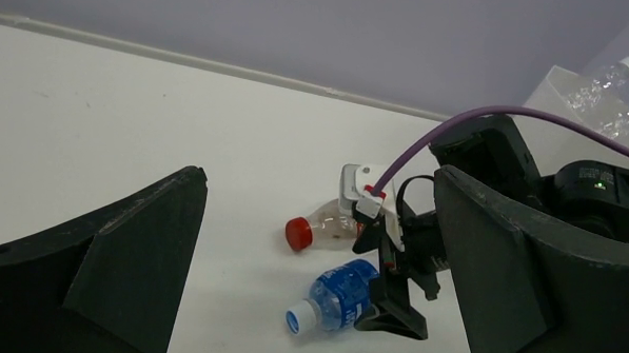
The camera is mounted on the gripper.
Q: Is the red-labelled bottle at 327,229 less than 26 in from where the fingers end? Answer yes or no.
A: yes
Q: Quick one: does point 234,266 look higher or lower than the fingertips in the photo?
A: lower
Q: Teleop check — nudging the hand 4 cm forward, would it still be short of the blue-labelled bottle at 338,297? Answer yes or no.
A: yes
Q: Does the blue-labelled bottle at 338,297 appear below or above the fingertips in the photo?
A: below
